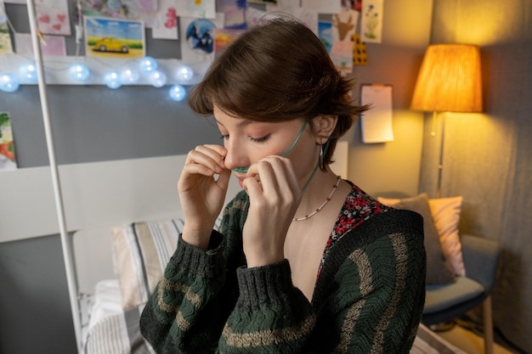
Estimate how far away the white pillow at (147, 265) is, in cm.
140.5
